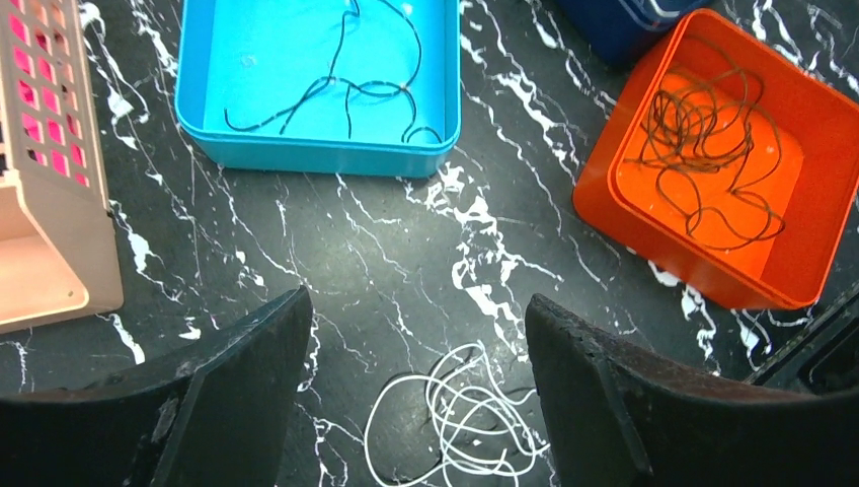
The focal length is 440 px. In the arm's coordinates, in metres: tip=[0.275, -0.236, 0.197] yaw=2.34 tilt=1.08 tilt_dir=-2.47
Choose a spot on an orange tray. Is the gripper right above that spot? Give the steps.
Orange tray: pixel (822, 183)
Where the gripper would land: (376, 317)
Gap right in the picture ≈ 0.378 m
Gap up in the picture ≈ 0.114 m
Picture right, in the arm's axes = (cos(yaw), sin(yaw)) = (cos(2.34), sin(2.34)) = (-0.696, 0.718)
Picture up, in the arm's axes = (-sin(yaw), cos(yaw)) = (-0.718, -0.696)
Move = gap right × picture right + gap up × picture up = 0.378 × (-0.696, 0.718) + 0.114 × (-0.718, -0.696) = (-0.345, 0.192) m
Goal = tip + move = (0.275, -0.236) + (-0.345, 0.192) = (-0.070, -0.044) m
Distance to move = √((-0.345)² + 0.192²) = 0.395 m
Lined up (within 0.02 m)? 0.395 ≥ 0.02, so no
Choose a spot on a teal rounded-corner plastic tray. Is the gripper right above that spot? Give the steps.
Teal rounded-corner plastic tray: pixel (257, 48)
Where the gripper would land: (376, 317)
Gap right in the picture ≈ -0.097 m
Gap up in the picture ≈ 0.205 m
Picture right, in the arm's axes = (cos(yaw), sin(yaw)) = (cos(2.34), sin(2.34)) = (-0.696, 0.718)
Picture up, in the arm's axes = (-sin(yaw), cos(yaw)) = (-0.718, -0.696)
Move = gap right × picture right + gap up × picture up = -0.097 × (-0.696, 0.718) + 0.205 × (-0.718, -0.696) = (-0.080, -0.212) m
Goal = tip + move = (0.275, -0.236) + (-0.080, -0.212) = (0.195, -0.448) m
Distance to move = √((-0.080)² + (-0.212)²) = 0.227 m
Lined up (within 0.02 m)? 0.227 ≥ 0.02, so no
